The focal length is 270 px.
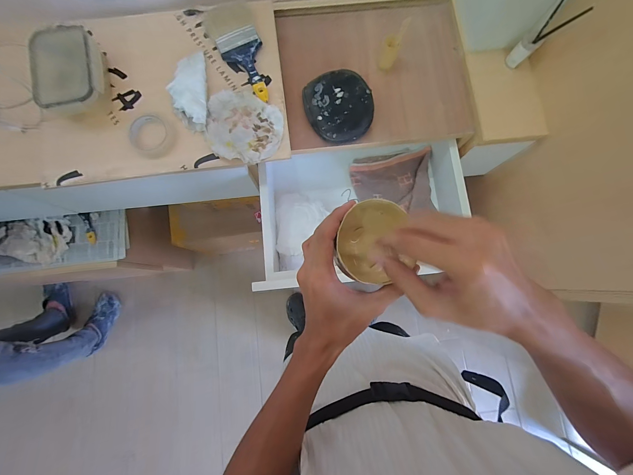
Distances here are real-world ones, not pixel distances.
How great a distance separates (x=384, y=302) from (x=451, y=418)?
7.68 inches

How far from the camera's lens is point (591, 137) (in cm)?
54.7

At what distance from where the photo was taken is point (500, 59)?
67.3cm

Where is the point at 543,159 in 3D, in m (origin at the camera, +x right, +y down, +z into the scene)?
(0.550, -0.189, 0.651)

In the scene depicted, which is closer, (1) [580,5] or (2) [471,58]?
(1) [580,5]

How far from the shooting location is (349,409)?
0.356 metres

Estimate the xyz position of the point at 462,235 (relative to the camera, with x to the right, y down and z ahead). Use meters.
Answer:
(0.101, -0.002, 0.185)

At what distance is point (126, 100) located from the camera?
584mm

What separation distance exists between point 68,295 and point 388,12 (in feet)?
5.644

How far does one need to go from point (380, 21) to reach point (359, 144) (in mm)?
350

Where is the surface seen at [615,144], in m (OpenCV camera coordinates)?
(0.563, -0.176, 0.507)

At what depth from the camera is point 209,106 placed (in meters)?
0.583

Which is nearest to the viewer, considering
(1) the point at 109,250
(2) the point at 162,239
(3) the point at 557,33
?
(3) the point at 557,33

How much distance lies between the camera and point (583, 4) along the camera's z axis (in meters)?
0.502

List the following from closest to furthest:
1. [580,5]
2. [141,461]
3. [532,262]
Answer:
[580,5]
[532,262]
[141,461]

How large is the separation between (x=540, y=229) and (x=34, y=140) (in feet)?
3.910

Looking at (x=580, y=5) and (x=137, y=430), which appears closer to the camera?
(x=580, y=5)

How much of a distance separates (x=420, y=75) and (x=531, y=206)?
441 mm

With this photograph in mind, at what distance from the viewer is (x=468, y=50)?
72.9 centimetres

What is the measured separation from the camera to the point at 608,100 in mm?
505

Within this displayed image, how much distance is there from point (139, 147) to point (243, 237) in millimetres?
741

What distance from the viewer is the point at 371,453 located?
26.8cm

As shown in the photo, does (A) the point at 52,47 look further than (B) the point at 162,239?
No
